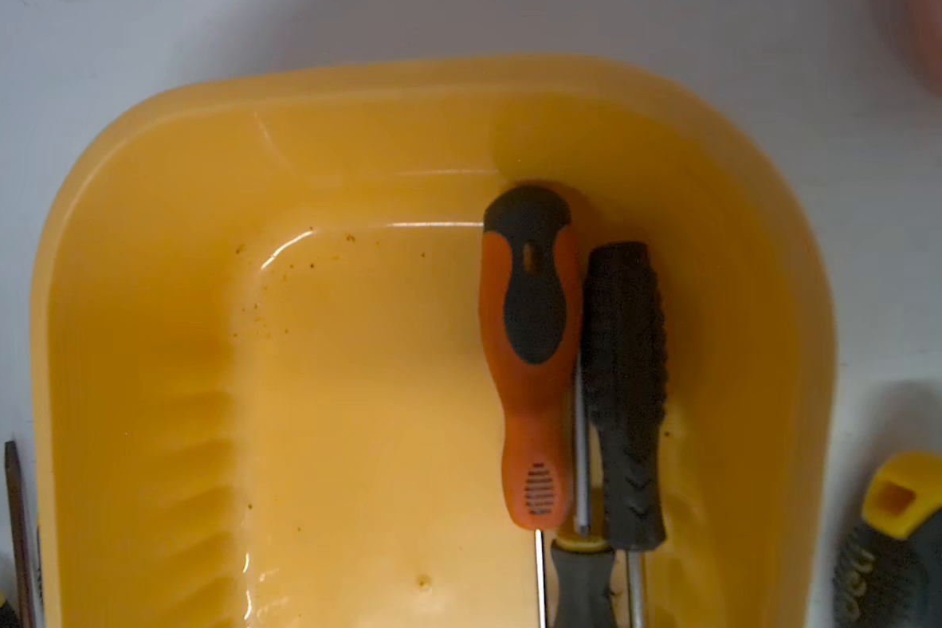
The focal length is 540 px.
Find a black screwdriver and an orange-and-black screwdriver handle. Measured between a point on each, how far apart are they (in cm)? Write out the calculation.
Black screwdriver: at (916, 555), depth ~ 12.0 cm
Orange-and-black screwdriver handle: at (527, 290), depth ~ 13.0 cm
Offset in the image plane ~ 10.2 cm
Depth offset = 13.0 - 12.0 = 1.0 cm
Straight-line distance = sqrt(offset in the image plane**2 + depth offset**2) = sqrt(10.2**2 + 1.0**2) = 10.2 cm
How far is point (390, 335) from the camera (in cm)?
16.7
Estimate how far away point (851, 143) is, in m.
0.130
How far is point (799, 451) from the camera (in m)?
0.089
